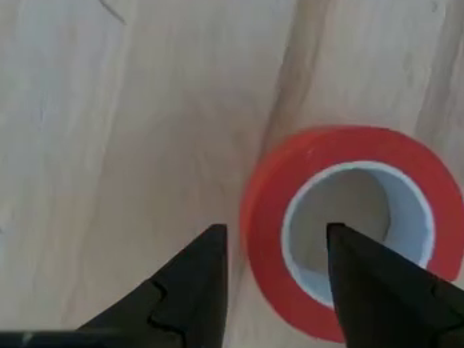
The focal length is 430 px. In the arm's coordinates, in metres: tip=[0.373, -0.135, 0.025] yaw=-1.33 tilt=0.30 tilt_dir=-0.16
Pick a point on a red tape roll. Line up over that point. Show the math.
Red tape roll: pixel (322, 151)
Spot straight below the gripper: (272, 234)
Error right in the picture ~ 0.013 m
Error up in the picture ~ 0.021 m
Picture right, in the arm's axes = (cos(yaw), sin(yaw)) = (cos(-1.33), sin(-1.33)) = (0.238, -0.971)
Picture up, in the arm's axes = (-sin(yaw), cos(yaw)) = (0.971, 0.238)
Move = error right * picture right + error up * picture up = 0.013 * (0.238, -0.971) + 0.021 * (0.971, 0.238) = (0.023, -0.008) m
Goal = tip + move = (0.373, -0.135) + (0.023, -0.008) = (0.396, -0.143) m
Length of the move = sqrt(0.023**2 + (-0.008)**2) = 0.024 m
Already lined up (within 0.02 m)? 0.024 >= 0.02, so no
